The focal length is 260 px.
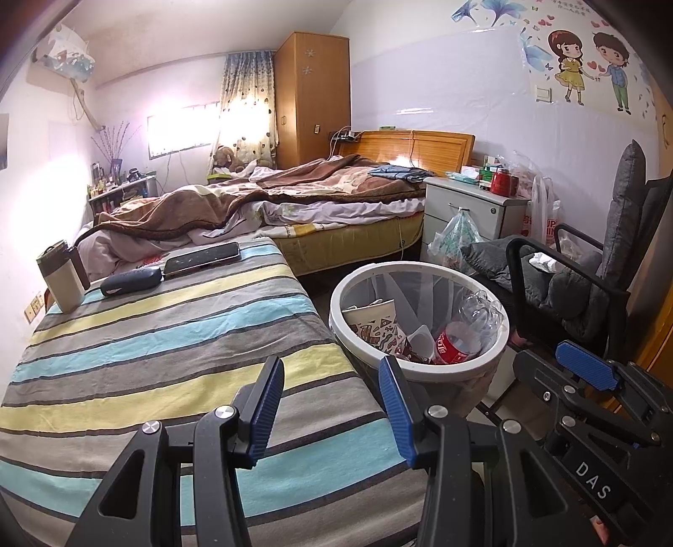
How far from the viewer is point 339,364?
24.8 centimetres

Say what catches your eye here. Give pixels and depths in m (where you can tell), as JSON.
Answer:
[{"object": "white crumpled scrap", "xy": [545, 263], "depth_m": 0.442}, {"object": "dark case", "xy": [131, 282], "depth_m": 0.364}, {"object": "phone", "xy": [202, 259], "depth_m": 0.448}, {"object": "bed", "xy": [295, 198], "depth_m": 1.025}, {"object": "mug", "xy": [63, 278]}, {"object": "red-labelled bottle", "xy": [457, 343], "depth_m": 0.312}]

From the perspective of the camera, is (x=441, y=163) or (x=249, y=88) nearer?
(x=441, y=163)

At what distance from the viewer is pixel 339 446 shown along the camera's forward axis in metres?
0.173

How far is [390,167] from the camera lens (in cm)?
120.6

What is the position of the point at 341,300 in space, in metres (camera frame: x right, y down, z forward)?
(0.011, 0.006, 0.344)

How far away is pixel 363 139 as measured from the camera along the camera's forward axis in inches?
73.31

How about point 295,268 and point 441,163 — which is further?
point 441,163

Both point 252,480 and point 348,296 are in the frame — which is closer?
point 252,480

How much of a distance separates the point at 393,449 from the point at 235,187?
1836mm

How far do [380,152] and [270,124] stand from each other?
1472 mm

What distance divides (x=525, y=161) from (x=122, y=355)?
142.1cm

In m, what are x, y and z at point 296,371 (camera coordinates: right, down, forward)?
(-0.036, 0.073, 0.238)

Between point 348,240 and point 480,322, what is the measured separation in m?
0.720

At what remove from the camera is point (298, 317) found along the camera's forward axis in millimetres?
303

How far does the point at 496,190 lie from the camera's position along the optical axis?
2.504 feet

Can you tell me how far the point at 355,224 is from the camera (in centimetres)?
99.7

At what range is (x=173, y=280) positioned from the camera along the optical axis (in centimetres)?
39.8
